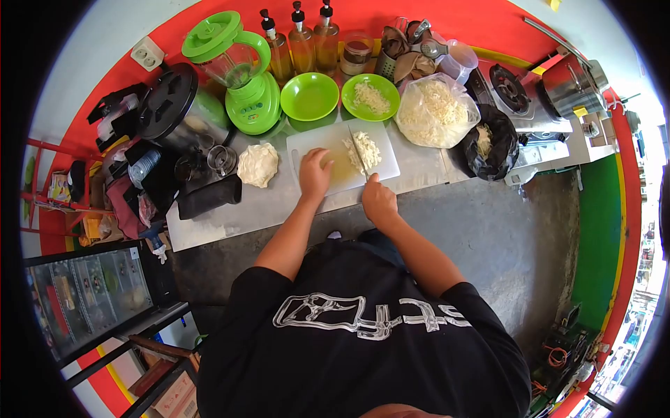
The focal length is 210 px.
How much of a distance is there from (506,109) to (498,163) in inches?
9.40

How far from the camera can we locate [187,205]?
1.839ft

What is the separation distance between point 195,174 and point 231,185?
0.145 metres

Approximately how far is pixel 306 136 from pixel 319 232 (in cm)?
81.7

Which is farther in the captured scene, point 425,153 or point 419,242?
point 425,153

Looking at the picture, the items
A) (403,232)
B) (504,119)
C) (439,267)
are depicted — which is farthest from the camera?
(504,119)

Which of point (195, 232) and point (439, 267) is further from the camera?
point (195, 232)

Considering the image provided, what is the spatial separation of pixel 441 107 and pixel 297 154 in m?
0.438

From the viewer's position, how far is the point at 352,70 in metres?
0.604

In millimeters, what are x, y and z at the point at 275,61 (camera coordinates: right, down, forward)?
(-205, -424, 467)

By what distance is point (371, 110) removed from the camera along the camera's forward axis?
608 millimetres

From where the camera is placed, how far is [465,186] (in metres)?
1.436

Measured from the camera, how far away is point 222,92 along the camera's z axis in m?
0.484

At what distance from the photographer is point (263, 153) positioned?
55.6cm

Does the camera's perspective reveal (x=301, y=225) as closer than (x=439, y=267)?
No

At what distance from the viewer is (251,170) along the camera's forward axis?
1.775ft

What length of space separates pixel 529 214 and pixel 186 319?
3.099m

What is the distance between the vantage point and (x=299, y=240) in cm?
45.2

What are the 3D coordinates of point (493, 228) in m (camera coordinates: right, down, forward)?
(1.166, 0.137, 1.432)

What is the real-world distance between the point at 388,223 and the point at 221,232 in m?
0.498

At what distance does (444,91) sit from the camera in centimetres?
53.5

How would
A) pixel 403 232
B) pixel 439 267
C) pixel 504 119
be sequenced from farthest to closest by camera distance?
1. pixel 504 119
2. pixel 403 232
3. pixel 439 267

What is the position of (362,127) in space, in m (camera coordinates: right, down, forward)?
(0.042, -0.255, 0.613)
